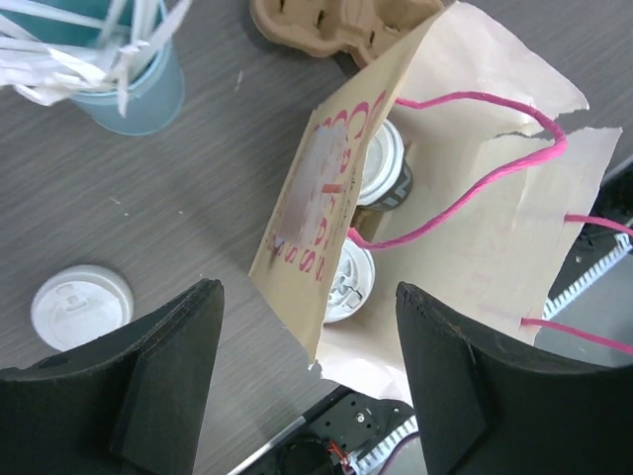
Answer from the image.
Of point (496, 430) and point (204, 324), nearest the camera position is point (496, 430).
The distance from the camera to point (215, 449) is 459 mm.
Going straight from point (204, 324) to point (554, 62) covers 617 mm.
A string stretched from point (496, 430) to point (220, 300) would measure 101 mm.
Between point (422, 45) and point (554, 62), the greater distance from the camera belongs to point (554, 62).
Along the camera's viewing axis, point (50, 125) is 386 mm out.
